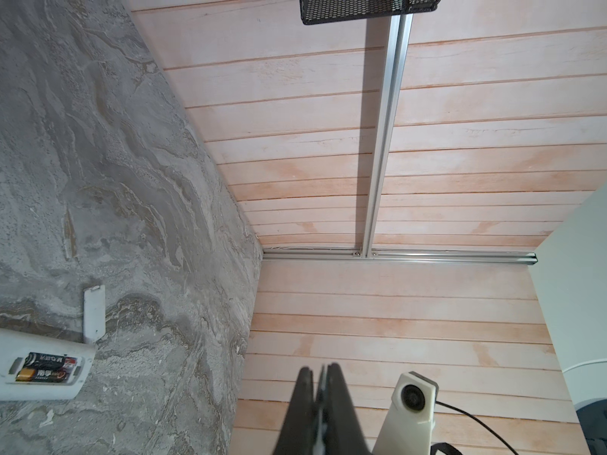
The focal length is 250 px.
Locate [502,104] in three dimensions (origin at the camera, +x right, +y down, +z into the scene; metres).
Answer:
(0.377, -0.216, 0.465)

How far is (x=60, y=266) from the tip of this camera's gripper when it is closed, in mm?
320

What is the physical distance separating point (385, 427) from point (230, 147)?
55.8 centimetres

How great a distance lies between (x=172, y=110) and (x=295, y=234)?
20.70 inches

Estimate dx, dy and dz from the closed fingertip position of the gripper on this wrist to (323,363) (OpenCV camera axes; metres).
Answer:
(0.059, 0.346, 0.697)

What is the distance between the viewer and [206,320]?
0.551m

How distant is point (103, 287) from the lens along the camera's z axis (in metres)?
0.316

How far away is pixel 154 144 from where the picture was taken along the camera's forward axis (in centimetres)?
41.4

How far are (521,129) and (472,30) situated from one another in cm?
23.8

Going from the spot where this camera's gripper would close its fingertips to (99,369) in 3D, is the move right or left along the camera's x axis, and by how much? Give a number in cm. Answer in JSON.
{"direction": "left", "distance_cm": 25.1}

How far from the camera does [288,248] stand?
0.963m

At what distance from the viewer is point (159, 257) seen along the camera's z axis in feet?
1.376

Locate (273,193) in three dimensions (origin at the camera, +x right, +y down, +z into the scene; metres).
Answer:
(-0.082, -0.086, 0.720)

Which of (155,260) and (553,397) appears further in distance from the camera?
(553,397)

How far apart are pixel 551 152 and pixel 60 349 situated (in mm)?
872

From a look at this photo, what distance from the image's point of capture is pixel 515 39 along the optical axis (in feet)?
1.259

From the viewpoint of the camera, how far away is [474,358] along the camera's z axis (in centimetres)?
73.3

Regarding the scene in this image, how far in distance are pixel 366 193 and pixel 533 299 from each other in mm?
663

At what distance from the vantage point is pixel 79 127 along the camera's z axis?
0.993 feet

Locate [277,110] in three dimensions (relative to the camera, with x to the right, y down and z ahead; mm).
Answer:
(-49, -217, 516)

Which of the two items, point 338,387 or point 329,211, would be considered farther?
point 329,211

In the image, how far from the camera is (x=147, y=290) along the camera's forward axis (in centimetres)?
39.6

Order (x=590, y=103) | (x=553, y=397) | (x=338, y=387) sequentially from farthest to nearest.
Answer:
(x=553, y=397), (x=590, y=103), (x=338, y=387)

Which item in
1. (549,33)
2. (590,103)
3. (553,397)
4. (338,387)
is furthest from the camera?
(553,397)

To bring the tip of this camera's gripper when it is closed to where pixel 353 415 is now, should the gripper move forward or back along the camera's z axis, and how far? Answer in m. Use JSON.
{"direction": "back", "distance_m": 0.025}

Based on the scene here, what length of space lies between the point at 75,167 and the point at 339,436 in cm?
36.8

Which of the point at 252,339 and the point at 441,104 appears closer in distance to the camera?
the point at 441,104
